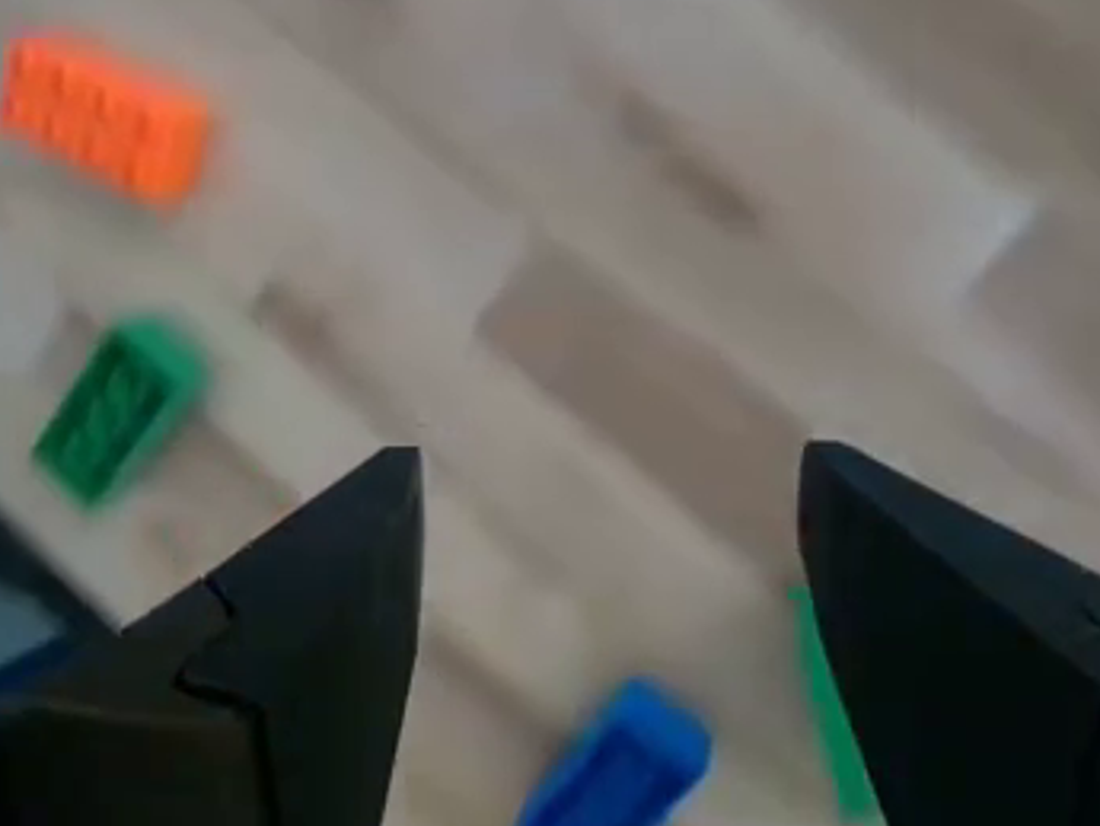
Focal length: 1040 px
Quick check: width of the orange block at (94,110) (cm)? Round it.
4 cm.

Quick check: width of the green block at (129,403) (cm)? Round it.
3 cm.

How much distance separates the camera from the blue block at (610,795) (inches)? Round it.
13 in.

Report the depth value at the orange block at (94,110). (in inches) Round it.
13 in.

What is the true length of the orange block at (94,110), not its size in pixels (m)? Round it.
0.07 m.

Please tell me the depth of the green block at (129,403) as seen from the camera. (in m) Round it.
0.34 m.

